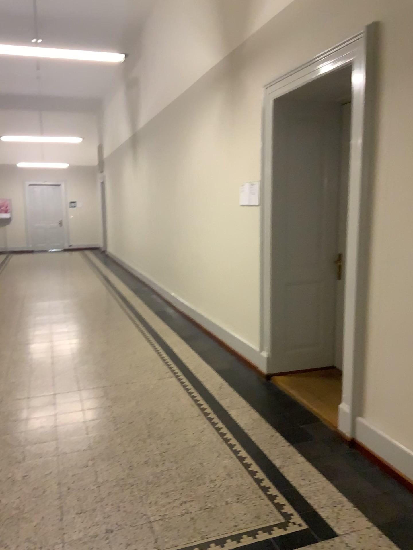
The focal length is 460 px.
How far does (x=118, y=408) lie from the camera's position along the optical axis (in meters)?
3.43

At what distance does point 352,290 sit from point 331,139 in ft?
5.44

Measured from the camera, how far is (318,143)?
12.7 feet

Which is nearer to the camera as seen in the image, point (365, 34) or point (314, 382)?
point (365, 34)

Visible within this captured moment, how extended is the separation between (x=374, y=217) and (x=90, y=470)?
86.7 inches

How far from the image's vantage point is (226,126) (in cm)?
473

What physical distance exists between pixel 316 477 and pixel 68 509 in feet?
4.36

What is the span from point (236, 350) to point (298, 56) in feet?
8.84

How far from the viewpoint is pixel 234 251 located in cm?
468

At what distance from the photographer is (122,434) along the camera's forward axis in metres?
3.04

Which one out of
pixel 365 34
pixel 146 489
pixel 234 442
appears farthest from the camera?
pixel 234 442

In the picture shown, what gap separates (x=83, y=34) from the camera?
418cm

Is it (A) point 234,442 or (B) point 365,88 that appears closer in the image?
(B) point 365,88

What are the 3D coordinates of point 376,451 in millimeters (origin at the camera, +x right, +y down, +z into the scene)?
(1005, 1073, 2699)

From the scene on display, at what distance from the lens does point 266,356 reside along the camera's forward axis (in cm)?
395

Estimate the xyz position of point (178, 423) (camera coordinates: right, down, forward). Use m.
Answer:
(-0.19, 1.07, 3.19)

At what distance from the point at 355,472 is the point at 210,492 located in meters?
0.84

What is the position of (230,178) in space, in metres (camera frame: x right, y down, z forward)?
(0.25, -0.92, 4.68)

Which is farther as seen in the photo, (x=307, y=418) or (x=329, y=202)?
(x=329, y=202)

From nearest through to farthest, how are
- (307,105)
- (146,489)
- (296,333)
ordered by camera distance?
(146,489) → (307,105) → (296,333)

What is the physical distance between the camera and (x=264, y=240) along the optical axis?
3850 mm

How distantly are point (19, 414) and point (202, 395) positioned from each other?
1.37 m

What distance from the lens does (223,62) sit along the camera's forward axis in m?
4.71
